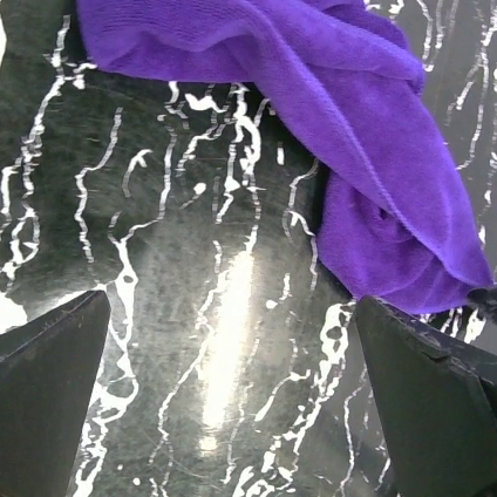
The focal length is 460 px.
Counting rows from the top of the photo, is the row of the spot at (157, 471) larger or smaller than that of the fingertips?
larger

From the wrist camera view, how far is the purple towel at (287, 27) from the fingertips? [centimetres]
approx 14.8 cm

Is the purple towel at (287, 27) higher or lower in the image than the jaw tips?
higher

